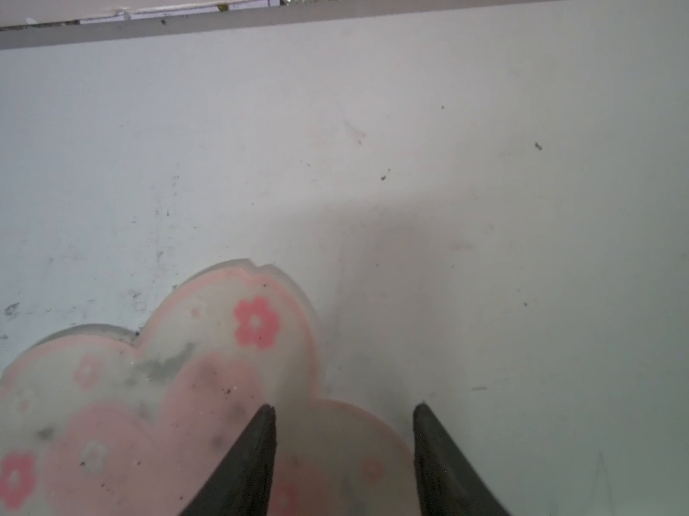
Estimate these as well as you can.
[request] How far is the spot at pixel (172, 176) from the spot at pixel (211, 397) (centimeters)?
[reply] The vector from the spot at pixel (172, 176) to the spot at pixel (211, 397) has a length of 8.3 cm.
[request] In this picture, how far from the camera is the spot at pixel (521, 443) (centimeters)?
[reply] Measured from the camera, the spot at pixel (521, 443) is 9.5 cm away.
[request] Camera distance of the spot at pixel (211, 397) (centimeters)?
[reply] Measured from the camera, the spot at pixel (211, 397) is 10.0 cm away.
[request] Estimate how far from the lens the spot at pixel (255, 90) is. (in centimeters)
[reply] The distance from the camera to the spot at pixel (255, 90) is 12.8 cm.
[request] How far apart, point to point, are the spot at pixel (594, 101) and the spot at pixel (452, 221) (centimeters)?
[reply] The straight-line distance between the spot at pixel (594, 101) and the spot at pixel (452, 221) is 8.3 cm.
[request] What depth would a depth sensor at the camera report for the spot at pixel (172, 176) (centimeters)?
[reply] Looking through the camera, the spot at pixel (172, 176) is about 12.0 cm away.
